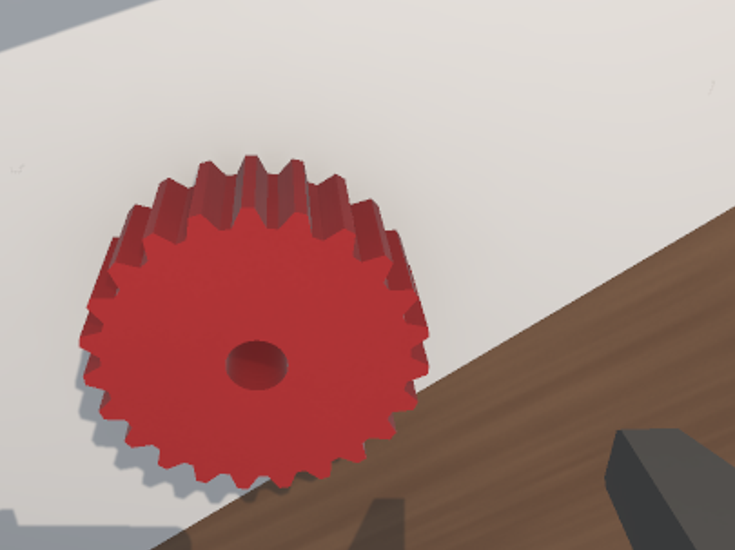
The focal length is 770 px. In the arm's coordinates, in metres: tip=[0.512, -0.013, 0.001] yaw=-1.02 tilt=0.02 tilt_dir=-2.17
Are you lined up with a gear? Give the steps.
Gear: at (254, 293)
Going straight down, the gripper lands at: (295, 307)
Offset right in the image ≈ -0.006 m
Offset up in the image ≈ 0.002 m
Image right, in the arm's axes = (cos(yaw), sin(yaw)) = (cos(-1.02), sin(-1.02)) = (0.523, -0.852)
Image up, in the arm's axes = (-sin(yaw), cos(yaw)) = (0.852, 0.523)
Move = offset right × image right + offset up × image up = -0.006 × (0.523, -0.852) + 0.002 × (0.852, 0.523) = (-0.001, 0.006) m
Target = tip + move = (0.512, -0.013) + (-0.001, 0.006) = (0.511, -0.007) m
Distance to move = √((-0.001)² + 0.006²) = 0.006 m
Lined up (within 0.02 m)? 0.006 < 0.02, so yes
